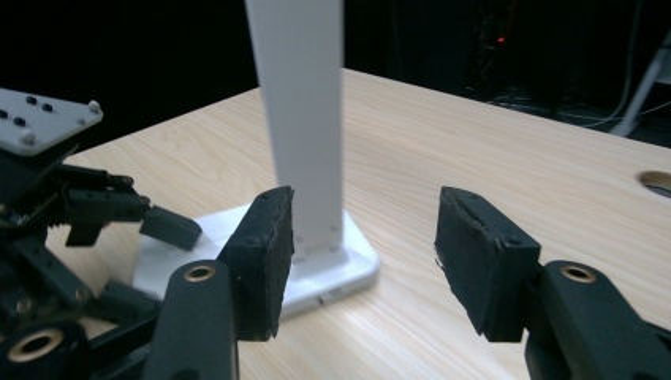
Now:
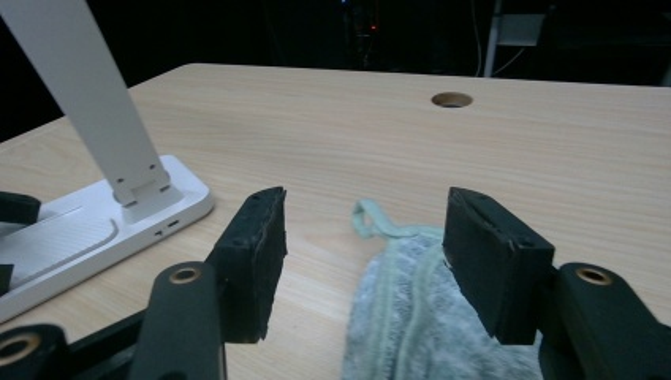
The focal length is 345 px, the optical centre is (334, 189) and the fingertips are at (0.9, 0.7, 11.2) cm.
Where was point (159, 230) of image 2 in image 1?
[319, 295]
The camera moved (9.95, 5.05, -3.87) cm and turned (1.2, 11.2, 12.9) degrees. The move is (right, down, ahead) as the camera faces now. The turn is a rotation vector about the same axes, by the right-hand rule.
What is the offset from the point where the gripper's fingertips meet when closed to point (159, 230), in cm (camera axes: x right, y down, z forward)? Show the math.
Same point in image 1: (319, 295)
Lens distortion: small
With the camera's turn undone = (319, 295) rotated by (-1.2, -11.2, -12.9) degrees = (276, 314)
Shift in x = 276 - 159 = 117 px
Pixels from centre = 276 - 334 = -58 px
Depth = (focal length * move right - pixels from centre * move ahead) / shift = (345 * 9.95 - (-58) * (-3.87)) / 117 = (3432.75 - 224.46) / 117 = 3208.29 / 117 = 27.4 cm
Right of the camera ~ -14.1 cm
Down from the camera ~ 3.3 cm
Offset = (right, down, depth) - fingertips = (-14.1, 3.3, 27.4) - (0.9, 0.7, 11.2) = (-15.0, 2.6, 16.2) cm
Between the fingers? no
